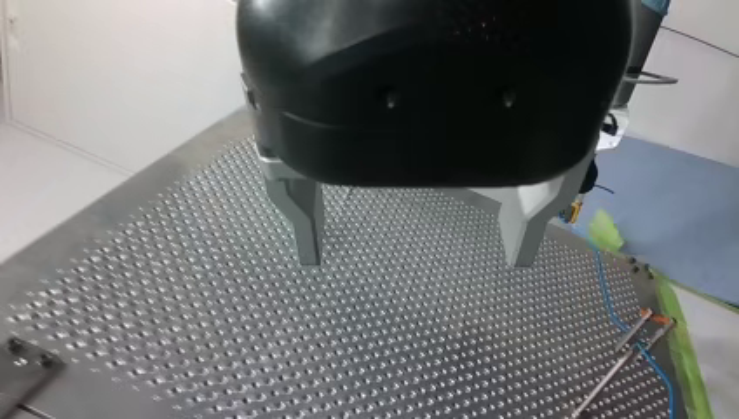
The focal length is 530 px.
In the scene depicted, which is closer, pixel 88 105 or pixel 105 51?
pixel 105 51

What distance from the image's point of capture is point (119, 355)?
0.491m

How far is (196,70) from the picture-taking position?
5.152 feet

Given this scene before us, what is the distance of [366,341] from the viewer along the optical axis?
60.8cm

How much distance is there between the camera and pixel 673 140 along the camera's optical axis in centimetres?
151.0

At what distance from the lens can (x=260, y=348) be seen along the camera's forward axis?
1.807 feet

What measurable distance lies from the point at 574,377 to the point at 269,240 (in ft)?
1.411

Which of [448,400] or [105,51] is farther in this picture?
[105,51]

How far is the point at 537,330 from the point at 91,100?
5.205ft

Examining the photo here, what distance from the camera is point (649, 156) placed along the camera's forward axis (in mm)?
1305

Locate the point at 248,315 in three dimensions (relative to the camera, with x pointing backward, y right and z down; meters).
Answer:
(-0.581, -0.139, 0.098)

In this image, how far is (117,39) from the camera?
1.570 meters

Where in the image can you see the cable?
(607, 292)

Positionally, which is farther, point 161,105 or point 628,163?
point 161,105

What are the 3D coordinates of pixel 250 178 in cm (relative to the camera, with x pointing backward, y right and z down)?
(-79.9, -18.9, -7.1)

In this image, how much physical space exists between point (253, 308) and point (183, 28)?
47.07 inches

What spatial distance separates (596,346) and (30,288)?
69.4cm

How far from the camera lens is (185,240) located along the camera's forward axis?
645mm
